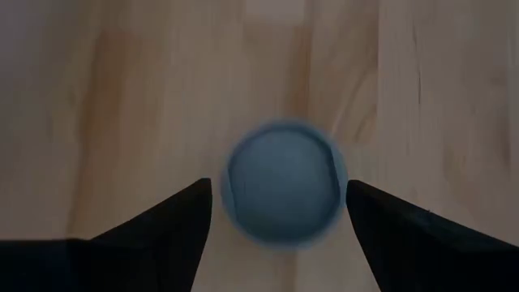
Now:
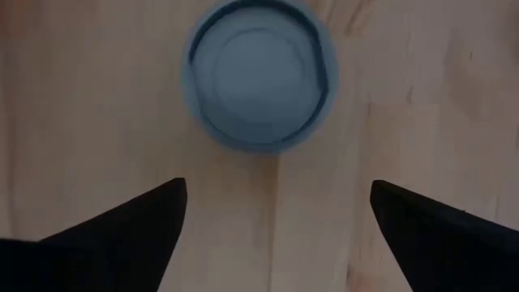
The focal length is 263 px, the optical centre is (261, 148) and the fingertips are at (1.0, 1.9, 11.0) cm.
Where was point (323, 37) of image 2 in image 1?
[334, 150]
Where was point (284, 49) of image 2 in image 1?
[302, 159]
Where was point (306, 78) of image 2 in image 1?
[320, 182]
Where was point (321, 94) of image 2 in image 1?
[335, 196]
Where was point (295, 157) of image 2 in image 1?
[311, 256]
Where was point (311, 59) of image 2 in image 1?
[325, 167]
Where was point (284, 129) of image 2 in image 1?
[302, 228]
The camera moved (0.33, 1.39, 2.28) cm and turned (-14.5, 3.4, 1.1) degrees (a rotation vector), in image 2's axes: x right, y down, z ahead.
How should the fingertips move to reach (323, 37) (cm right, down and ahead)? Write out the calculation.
Match in image 1: (334, 150)
Lens distortion: small
With the camera's turn undone = (334, 150) rotated by (14.5, -3.4, -1.1) degrees = (319, 81)
Shift in y = 81 - 37 = 44 px
Pixels from centre = 81 - 148 = -67 px
Depth = (focal length * move down - pixels from centre * move ahead) / shift = (263 * 1.39 - (-67) * 2.28) / 44 = (365.57 - (-152.76)) / 44 = 518.33 / 44 = 11.8 cm
Right of the camera = (x - centre x) * depth / focal length = (323 - 261) * 11.8 / 263 = 2.8 cm
Down from the camera = (y - centre y) * depth / focal length = (37 - 148) * 11.8 / 263 = -5.0 cm
From the fingertips = (right, down, depth) - fingertips = (2.8, -5.0, 11.8) - (1.0, 1.9, 11.0) = (1.8, -6.9, 0.8) cm
Between the fingers? no
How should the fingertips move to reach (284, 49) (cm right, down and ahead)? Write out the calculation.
Match in image 1: (302, 159)
Lens distortion: small
With the camera's turn undone = (302, 159) rotated by (14.5, -3.4, -1.1) degrees = (286, 91)
Shift in y = 91 - 49 = 42 px
Pixels from centre = 91 - 148 = -57 px
Depth = (focal length * move down - pixels from centre * move ahead) / shift = (263 * 1.39 - (-57) * 2.28) / 42 = (365.57 - (-129.96)) / 42 = 495.53 / 42 = 11.8 cm
Right of the camera = (x - centre x) * depth / focal length = (284 - 261) * 11.8 / 263 = 1.0 cm
Down from the camera = (y - centre y) * depth / focal length = (49 - 148) * 11.8 / 263 = -4.4 cm
From the fingertips = (right, down, depth) - fingertips = (1.0, -4.4, 11.8) - (1.0, 1.9, 11.0) = (0.0, -6.3, 0.8) cm
Between the fingers? no
